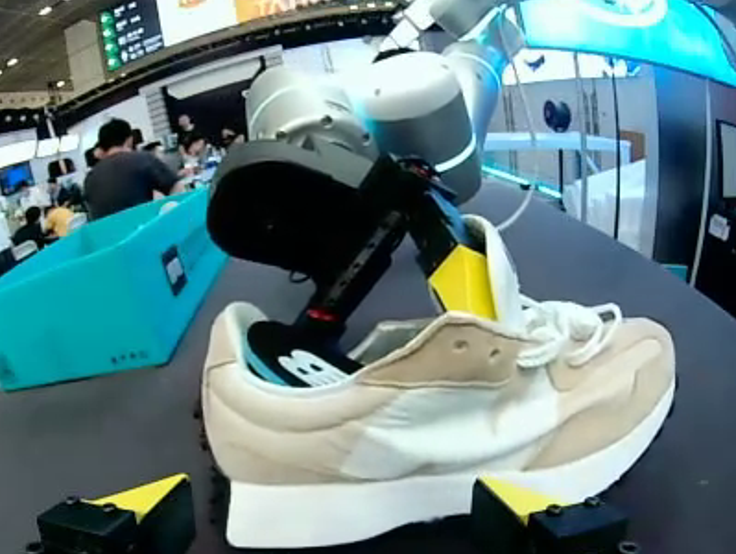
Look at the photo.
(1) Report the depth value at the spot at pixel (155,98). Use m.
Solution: 6.17m
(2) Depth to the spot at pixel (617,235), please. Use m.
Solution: 1.67m
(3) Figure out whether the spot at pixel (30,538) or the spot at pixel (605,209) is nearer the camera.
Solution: the spot at pixel (30,538)
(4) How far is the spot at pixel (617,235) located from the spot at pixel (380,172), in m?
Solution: 1.94m
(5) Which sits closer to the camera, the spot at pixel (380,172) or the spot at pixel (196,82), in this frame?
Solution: the spot at pixel (380,172)
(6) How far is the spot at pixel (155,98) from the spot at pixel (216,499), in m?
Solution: 8.01m
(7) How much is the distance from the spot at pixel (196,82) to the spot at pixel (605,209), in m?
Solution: 7.11m
